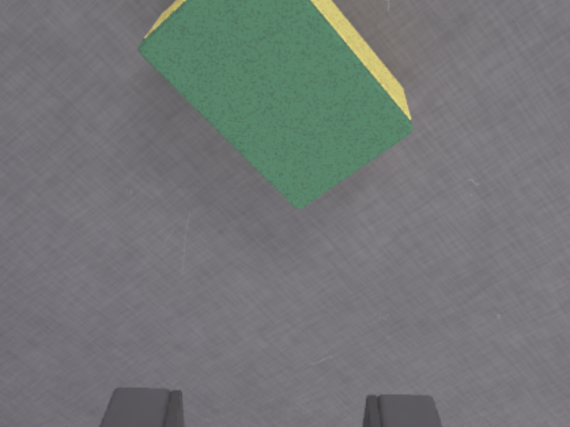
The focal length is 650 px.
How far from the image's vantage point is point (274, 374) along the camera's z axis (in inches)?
14.15

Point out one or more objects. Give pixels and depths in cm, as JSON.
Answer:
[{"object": "sponge", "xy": [278, 70], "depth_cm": 22.1}]

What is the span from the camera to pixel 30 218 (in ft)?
1.013

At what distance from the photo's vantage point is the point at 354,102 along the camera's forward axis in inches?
8.90

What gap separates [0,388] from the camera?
37.8cm

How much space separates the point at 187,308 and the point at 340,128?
0.487 feet

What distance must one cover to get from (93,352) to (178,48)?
8.04 inches

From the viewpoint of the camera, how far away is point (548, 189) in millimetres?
284

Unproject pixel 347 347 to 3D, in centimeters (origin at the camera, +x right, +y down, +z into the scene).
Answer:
(3.3, 7.1, 34.5)

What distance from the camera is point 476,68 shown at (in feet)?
0.837

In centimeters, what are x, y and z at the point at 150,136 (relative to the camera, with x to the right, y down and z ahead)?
(-5.9, -3.4, 28.1)

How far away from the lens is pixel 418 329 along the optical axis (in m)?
0.335

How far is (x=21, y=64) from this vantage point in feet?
0.870
